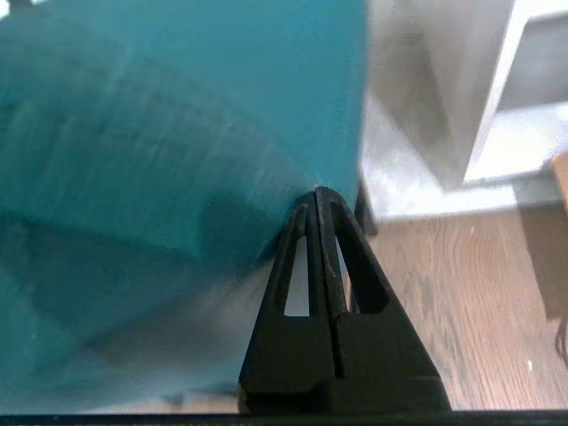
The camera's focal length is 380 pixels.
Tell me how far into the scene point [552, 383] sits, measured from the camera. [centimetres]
64.2 cm
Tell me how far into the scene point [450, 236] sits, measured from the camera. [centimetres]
81.0 cm
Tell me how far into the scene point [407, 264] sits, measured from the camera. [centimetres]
80.5 cm
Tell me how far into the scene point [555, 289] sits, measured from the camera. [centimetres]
71.0 cm
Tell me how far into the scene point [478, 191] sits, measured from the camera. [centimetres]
84.4 cm
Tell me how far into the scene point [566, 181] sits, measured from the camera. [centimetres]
65.5 cm
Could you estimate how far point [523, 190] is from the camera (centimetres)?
81.3 cm
